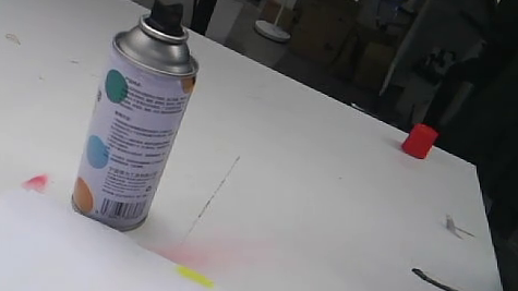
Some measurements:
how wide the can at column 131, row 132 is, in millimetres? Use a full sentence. To grasp the can at column 131, row 132, the gripper must open about 59 millimetres.
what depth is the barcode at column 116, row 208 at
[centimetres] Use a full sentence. From the viewpoint of this photo, the barcode at column 116, row 208 is 38.9 centimetres away.
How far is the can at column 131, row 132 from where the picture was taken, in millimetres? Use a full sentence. The can at column 131, row 132 appears at a camera distance of 353 millimetres.
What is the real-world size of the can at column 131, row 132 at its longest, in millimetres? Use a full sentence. The span of the can at column 131, row 132 along its longest direction is 159 millimetres.
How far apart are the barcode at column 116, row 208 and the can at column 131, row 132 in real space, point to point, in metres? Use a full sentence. distance from the barcode at column 116, row 208 to the can at column 131, row 132 is roughly 0.063 metres
